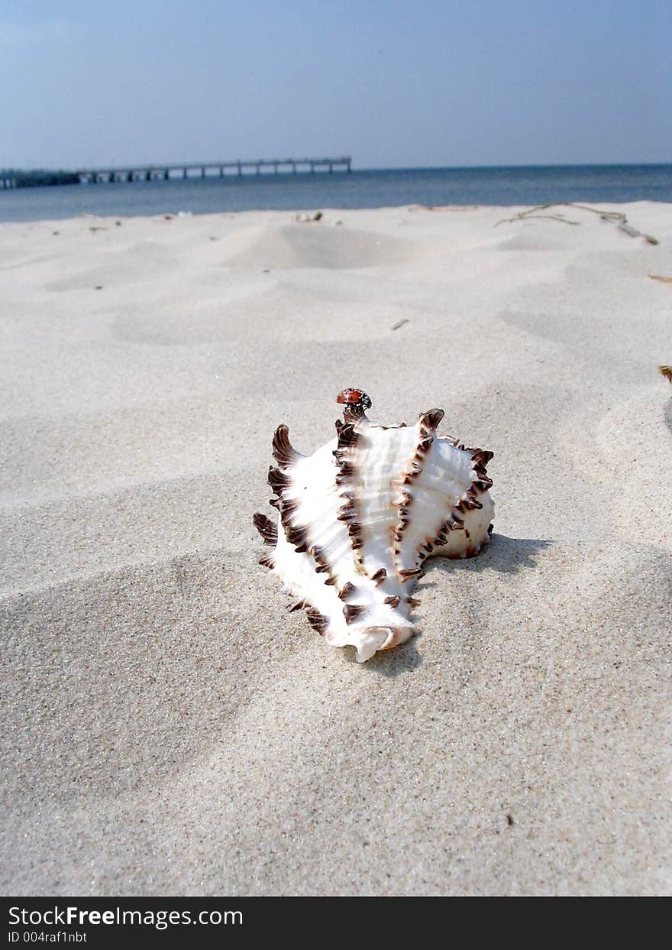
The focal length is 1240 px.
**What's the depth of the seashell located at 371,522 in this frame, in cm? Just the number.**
30.9

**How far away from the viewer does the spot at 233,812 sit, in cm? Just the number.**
27.8

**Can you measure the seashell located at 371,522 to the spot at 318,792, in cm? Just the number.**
6.8

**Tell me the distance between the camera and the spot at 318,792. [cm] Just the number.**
28.0

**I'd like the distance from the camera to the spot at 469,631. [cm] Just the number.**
30.5

